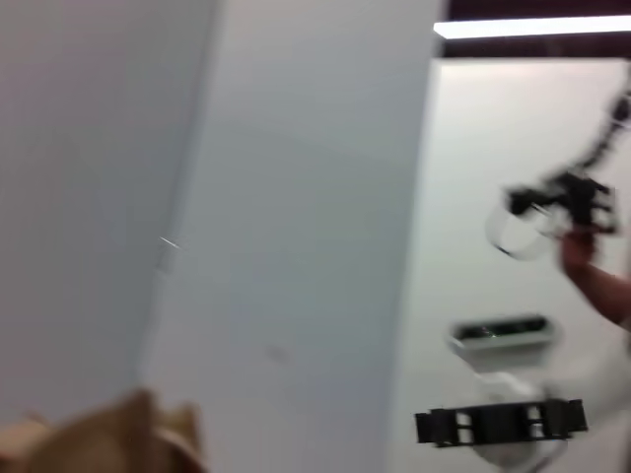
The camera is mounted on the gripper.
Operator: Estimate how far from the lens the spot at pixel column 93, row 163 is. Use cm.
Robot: 69 cm
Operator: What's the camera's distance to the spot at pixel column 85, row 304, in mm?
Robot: 707 mm
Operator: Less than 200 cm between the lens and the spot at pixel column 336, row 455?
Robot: yes
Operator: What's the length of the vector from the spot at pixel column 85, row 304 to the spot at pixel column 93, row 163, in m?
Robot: 0.16 m
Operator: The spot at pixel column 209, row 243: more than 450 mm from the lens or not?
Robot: yes
